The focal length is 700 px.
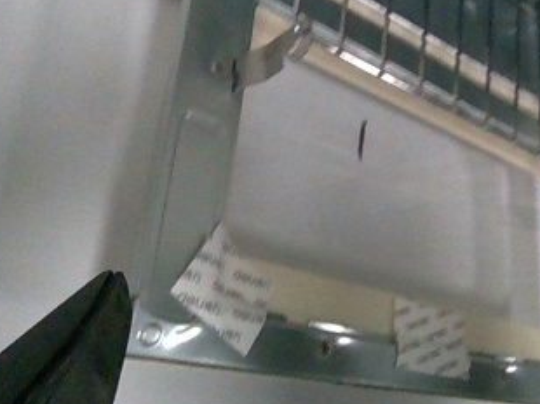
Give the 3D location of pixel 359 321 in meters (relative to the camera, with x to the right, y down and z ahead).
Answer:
(0.036, 0.047, 0.283)

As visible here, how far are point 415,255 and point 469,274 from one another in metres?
0.05

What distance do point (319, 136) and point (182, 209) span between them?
0.12 metres

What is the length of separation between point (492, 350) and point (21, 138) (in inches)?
8.95

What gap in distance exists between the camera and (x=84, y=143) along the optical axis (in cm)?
26.0

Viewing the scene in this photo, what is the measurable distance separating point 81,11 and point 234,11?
0.199 ft

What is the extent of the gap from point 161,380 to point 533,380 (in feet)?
0.62

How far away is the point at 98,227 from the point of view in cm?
25.7

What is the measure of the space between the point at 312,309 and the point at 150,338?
0.08 metres

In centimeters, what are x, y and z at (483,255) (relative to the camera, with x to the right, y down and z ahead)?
(12.3, 3.1, 39.6)

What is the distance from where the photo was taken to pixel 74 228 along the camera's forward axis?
252 mm

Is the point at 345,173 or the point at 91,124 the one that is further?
the point at 345,173

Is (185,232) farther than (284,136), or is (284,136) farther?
(284,136)

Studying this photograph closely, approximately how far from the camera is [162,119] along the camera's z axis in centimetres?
23.7

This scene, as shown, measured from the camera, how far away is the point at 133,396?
25.3 centimetres

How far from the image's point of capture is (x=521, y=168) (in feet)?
1.45

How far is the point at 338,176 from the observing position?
0.33 m

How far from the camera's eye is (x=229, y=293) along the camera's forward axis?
23.8 cm

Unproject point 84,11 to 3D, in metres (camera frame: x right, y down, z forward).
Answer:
(-0.072, -0.074, 0.270)

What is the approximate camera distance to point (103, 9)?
27.5cm

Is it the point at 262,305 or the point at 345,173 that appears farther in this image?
the point at 345,173
